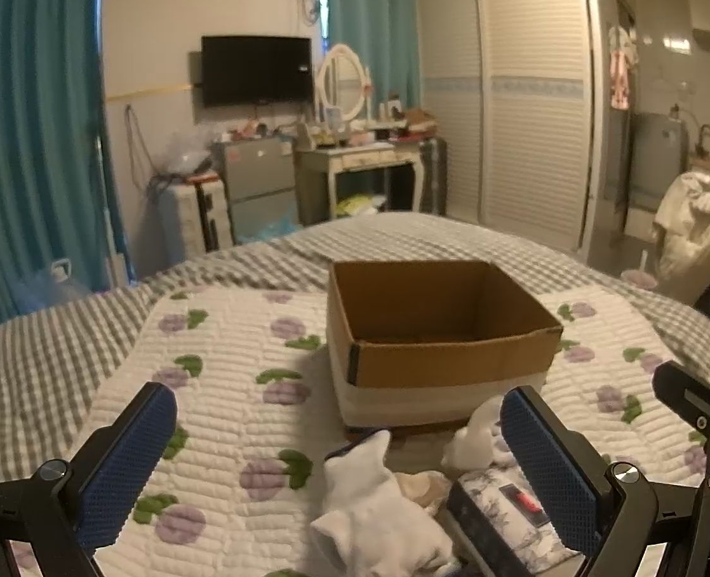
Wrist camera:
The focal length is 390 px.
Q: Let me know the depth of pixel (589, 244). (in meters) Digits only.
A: 2.12
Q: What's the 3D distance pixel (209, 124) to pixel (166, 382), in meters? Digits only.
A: 1.97
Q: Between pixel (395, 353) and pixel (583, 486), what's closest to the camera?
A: pixel (583, 486)
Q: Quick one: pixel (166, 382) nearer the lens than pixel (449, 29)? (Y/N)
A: Y
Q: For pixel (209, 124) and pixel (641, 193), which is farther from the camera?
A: pixel (641, 193)
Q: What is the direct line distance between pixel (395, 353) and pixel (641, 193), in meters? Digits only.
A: 3.39
